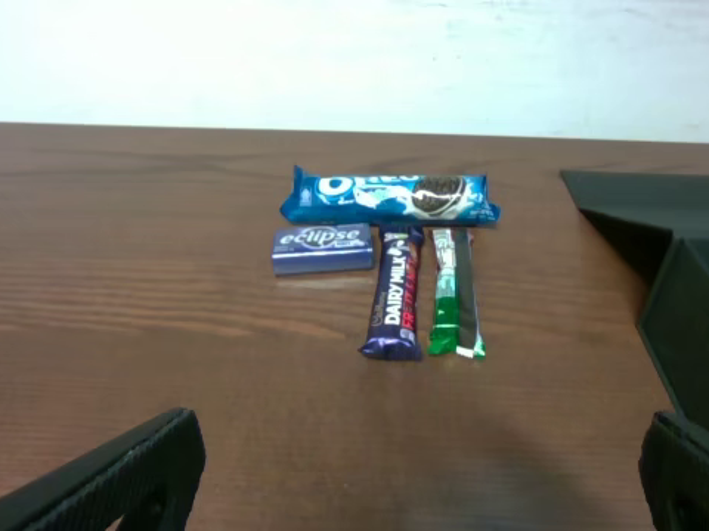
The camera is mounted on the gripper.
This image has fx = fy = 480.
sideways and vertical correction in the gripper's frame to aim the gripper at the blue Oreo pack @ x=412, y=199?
left: 5mm, then down: 57mm
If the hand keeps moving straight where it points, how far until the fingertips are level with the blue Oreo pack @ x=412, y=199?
322mm
